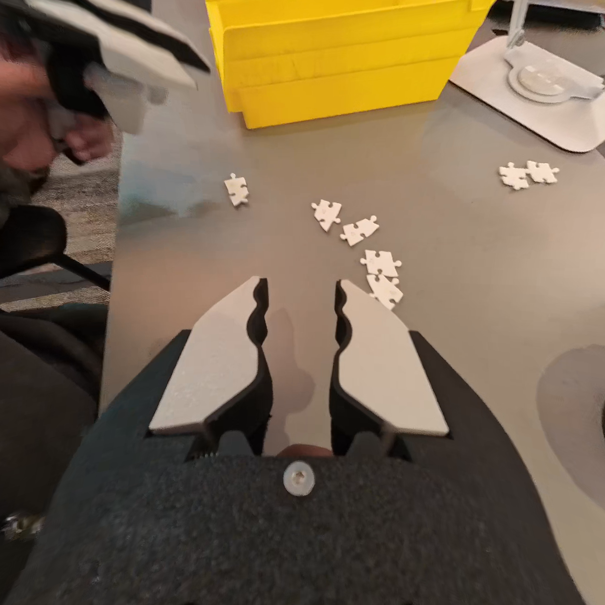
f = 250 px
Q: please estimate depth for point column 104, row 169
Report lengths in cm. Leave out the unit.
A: 123
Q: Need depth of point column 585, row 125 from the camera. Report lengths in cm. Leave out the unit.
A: 33
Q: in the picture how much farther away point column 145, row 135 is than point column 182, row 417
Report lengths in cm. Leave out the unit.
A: 26
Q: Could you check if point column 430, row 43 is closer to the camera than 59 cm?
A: Yes
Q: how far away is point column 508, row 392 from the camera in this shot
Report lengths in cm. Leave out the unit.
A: 21
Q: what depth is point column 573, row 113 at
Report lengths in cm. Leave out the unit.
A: 33
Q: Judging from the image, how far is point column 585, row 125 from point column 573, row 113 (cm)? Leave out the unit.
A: 2
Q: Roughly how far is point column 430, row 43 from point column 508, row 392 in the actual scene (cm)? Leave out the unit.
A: 37
